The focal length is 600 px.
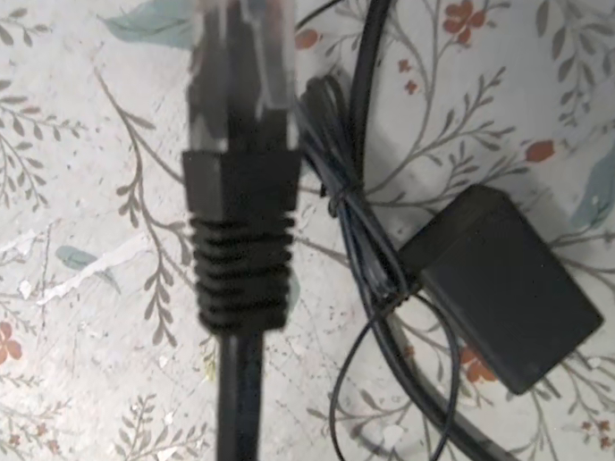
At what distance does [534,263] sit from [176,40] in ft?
0.41

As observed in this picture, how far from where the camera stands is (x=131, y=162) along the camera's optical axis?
19.0cm

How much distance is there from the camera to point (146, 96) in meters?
0.19

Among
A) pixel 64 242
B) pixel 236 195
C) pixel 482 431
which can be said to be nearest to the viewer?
pixel 236 195

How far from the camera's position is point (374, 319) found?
0.20m

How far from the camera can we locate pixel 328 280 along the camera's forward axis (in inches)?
8.10

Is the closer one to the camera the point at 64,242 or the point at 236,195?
the point at 236,195

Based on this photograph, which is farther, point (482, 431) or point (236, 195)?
point (482, 431)

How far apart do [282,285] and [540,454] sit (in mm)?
183

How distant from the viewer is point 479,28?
199 millimetres

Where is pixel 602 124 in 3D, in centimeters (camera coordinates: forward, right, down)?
(20.9, 9.5, -3.4)

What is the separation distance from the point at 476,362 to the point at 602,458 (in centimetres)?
5.6

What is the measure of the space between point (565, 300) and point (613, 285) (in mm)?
41

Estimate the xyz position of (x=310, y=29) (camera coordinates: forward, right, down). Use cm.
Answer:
(19.1, 0.0, -6.1)

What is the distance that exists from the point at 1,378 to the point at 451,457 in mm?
157

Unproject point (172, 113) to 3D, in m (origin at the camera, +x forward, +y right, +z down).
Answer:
(0.189, -0.045, -0.036)

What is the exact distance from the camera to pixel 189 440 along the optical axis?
0.684 feet

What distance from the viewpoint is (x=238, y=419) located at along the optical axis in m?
0.08

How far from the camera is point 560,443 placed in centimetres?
22.7

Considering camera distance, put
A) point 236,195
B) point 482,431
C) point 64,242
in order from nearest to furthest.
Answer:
point 236,195, point 64,242, point 482,431

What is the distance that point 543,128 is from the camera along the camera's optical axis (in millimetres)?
207

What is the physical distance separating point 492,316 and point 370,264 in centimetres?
3.8
